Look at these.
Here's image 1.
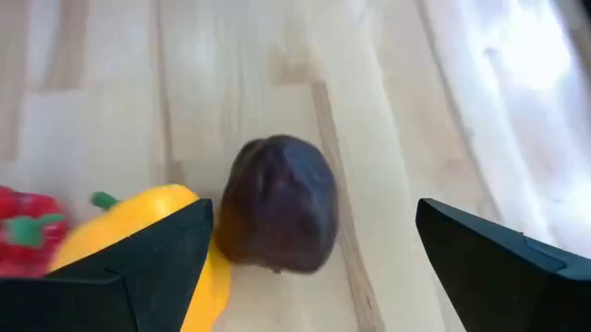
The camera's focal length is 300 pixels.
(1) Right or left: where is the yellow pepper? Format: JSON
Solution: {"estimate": "left"}
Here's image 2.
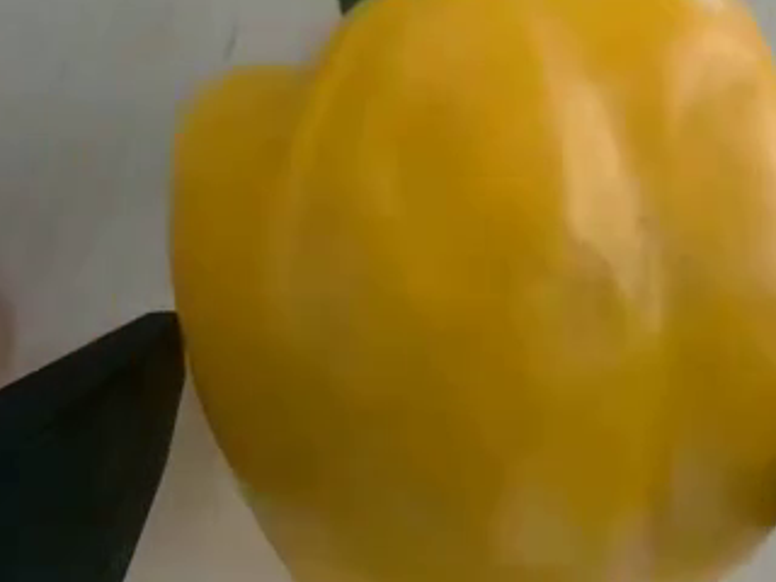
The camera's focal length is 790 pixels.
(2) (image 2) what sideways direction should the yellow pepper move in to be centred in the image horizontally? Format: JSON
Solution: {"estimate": "left"}
